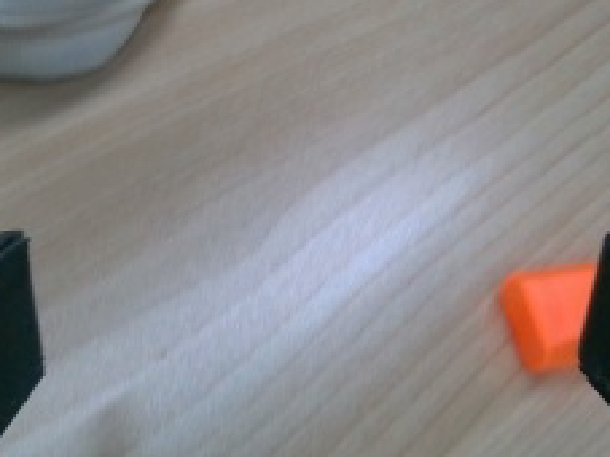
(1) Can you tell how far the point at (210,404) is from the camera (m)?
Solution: About 0.130 meters.
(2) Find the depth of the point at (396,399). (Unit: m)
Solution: I'd estimate 0.137 meters.
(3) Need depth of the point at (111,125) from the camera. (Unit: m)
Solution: The point at (111,125) sits about 0.163 meters away.
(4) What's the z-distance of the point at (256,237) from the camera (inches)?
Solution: 6.0 inches, roughly.
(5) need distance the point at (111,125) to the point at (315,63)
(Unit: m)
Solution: That's roughly 0.065 meters.
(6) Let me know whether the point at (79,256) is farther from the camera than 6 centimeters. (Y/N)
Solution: Y
